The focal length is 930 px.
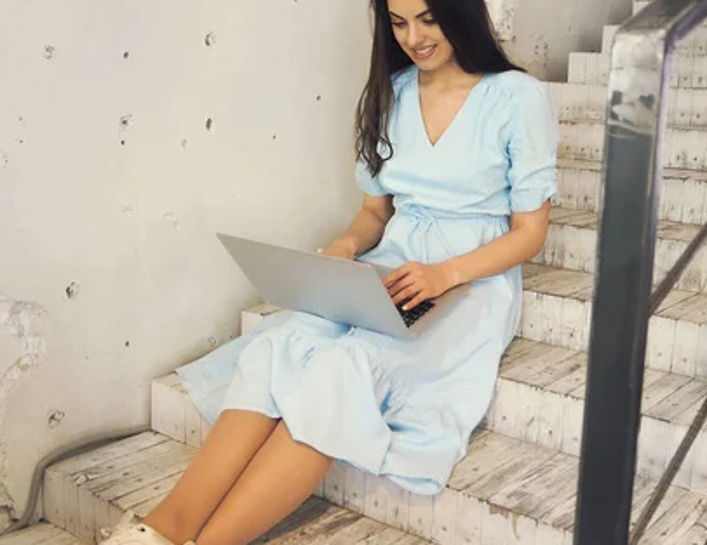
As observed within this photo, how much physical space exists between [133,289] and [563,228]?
1.05m

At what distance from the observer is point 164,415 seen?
6.69 ft

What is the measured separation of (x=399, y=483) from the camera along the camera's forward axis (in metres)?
1.58

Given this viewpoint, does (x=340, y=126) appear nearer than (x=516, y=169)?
No

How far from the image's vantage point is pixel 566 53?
10.9 ft

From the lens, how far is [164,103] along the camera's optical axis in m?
1.96

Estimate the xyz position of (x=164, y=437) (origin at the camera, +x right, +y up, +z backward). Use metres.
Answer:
(-0.42, -0.36, -2.04)

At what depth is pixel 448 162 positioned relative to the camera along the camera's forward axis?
185 cm

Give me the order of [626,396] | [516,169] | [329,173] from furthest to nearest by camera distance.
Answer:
[329,173] → [516,169] → [626,396]

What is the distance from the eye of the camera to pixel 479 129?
183 centimetres

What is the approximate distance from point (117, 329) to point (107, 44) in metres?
0.59

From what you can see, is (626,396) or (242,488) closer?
(626,396)

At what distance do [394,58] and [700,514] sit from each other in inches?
42.0

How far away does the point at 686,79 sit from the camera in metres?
2.97

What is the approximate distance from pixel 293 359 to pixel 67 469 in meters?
0.60

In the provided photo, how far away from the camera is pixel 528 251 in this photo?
180 centimetres

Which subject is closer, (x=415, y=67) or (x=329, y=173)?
(x=415, y=67)

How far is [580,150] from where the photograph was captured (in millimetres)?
2702

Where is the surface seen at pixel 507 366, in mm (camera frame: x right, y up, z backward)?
(311, -190, -1890)

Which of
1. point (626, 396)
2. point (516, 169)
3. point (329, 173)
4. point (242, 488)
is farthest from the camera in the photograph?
point (329, 173)

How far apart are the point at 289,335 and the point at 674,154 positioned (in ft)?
4.56

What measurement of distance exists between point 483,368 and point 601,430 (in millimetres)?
888

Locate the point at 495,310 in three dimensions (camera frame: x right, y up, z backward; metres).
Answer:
(0.28, -0.07, -1.82)
